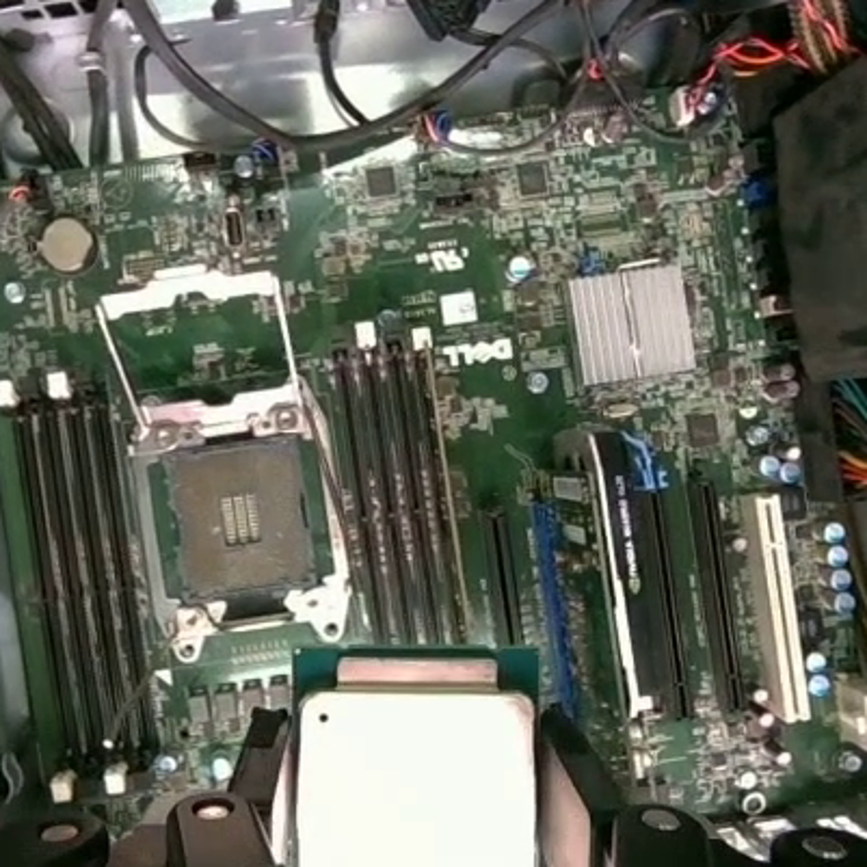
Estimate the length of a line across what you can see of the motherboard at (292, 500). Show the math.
Physical size ≈ 30.5 cm
Edges: (7, 529), (800, 449)
Size in the image = √((800 - 7)² + (529 - 449)²) = 797 px
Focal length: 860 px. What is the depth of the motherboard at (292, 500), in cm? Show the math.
Distance from the camera = focal length × physical size / size in the image = 860 × 30.5 / 797 = 32.9 cm
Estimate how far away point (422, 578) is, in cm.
32.9
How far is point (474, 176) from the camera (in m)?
0.33
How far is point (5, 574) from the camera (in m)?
0.33
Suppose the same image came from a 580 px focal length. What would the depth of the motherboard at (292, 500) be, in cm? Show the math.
Distance from the camera = focal length × physical size / size in the image = 580 × 30.5 / 797 = 22.2 cm
